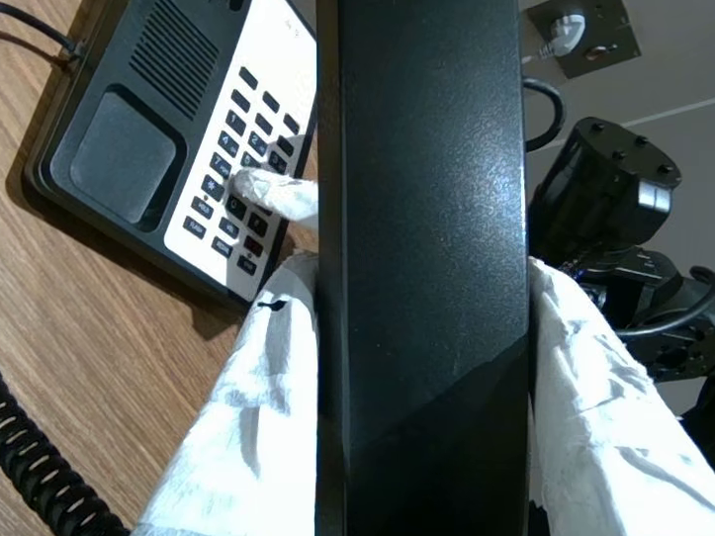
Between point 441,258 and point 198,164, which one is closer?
point 441,258

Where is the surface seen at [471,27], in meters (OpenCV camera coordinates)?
(0.018, -0.038, 0.105)

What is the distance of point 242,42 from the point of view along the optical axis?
0.40 metres

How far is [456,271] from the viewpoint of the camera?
3.89 inches

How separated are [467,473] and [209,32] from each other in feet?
1.13

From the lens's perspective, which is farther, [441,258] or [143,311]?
[143,311]

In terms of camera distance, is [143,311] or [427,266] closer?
[427,266]

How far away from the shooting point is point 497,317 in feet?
0.32

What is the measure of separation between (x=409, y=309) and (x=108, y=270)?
0.28 meters

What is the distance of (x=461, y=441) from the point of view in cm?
9.5

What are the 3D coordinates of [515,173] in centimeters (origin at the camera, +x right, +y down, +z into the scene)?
(2.5, -1.5, 10.2)

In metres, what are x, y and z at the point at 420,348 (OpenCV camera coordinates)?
(0.010, 0.012, 0.097)

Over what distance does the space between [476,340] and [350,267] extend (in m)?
0.02

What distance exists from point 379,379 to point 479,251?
2.5cm

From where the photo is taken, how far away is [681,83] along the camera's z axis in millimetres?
870

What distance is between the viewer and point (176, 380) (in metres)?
0.37

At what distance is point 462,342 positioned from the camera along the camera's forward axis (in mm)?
97

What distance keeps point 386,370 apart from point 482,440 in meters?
0.02

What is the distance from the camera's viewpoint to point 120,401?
336 mm

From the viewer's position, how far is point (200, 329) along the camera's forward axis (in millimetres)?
394
